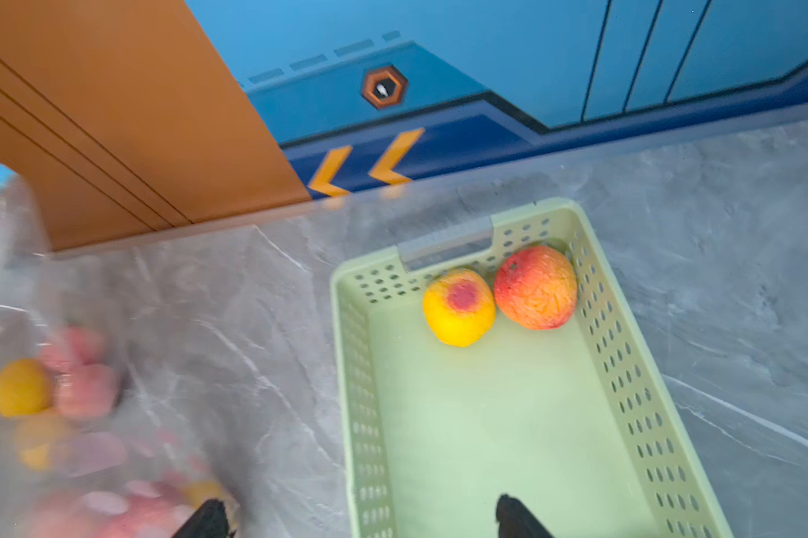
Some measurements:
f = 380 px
Q: Which way should the gripper move sideways to bump into the peach located at 457,307, right or left, from the camera's view?
[a] left [b] right
A: b
Q: If an object at the centre and the basket located at 620,373 were listed from left to right, would the basket located at 620,373 be listed before or after the centre object?
[a] before [b] after
A: b
